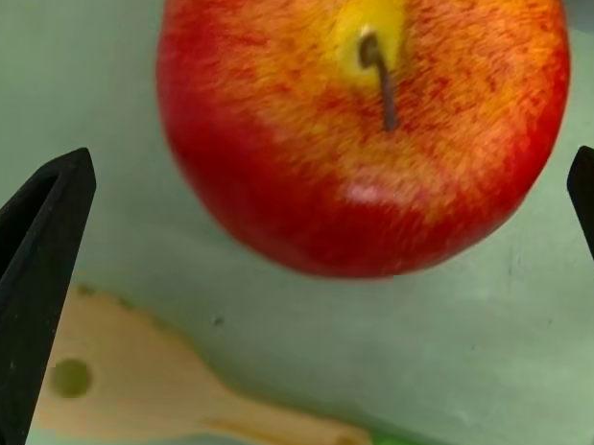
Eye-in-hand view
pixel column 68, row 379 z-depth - 15 centimetres
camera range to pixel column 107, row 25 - 16 centimetres
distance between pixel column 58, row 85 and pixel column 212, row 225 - 6 centimetres
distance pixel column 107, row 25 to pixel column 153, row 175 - 4 centimetres
